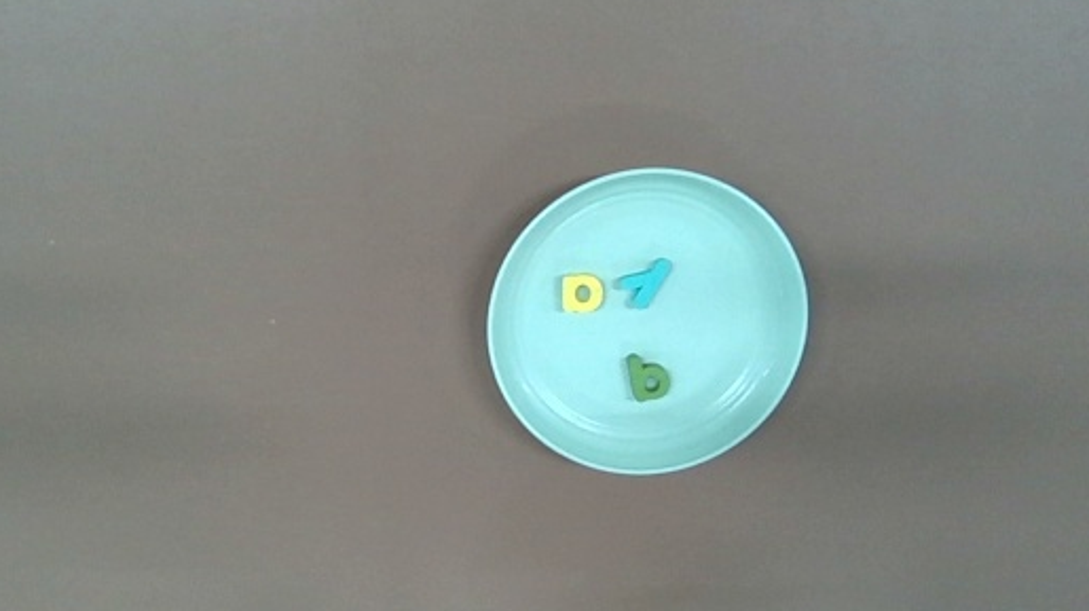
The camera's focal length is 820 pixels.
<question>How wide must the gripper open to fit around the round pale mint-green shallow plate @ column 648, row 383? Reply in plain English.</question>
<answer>Somewhere near 7.7 in.</answer>
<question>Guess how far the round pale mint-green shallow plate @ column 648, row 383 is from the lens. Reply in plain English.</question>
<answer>It's about 21.1 in away.</answer>
